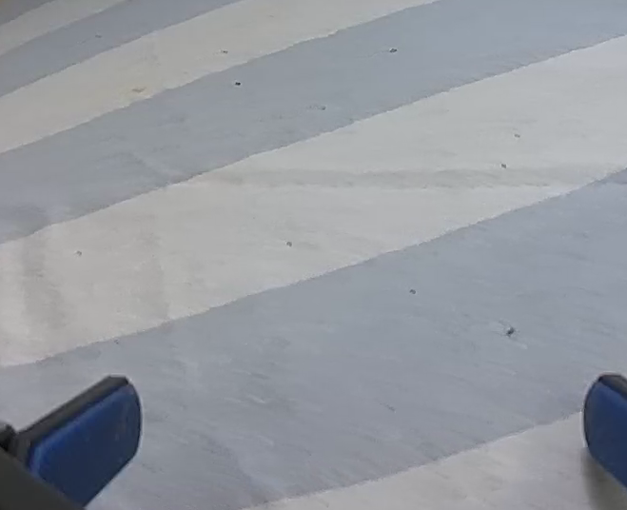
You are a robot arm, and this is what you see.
The depth of pixel (160, 128) is 26.4 cm.
The actual distance between pixel (438, 315) and pixel (160, 128) is close to 14.1 cm.
The depth at pixel (44, 487) is 8.1 cm.
Seen from the camera, pixel (115, 201) lies at a depth of 24.4 cm.
Straight-line distance, pixel (44, 487) to pixel (115, 201): 17.4 cm.
The image puts pixel (596, 214) at a depth of 17.8 cm.
Pixel (596, 214) lies at a distance from pixel (260, 476) of about 10.9 cm.
Looking through the camera, pixel (260, 476) is about 16.0 cm away.
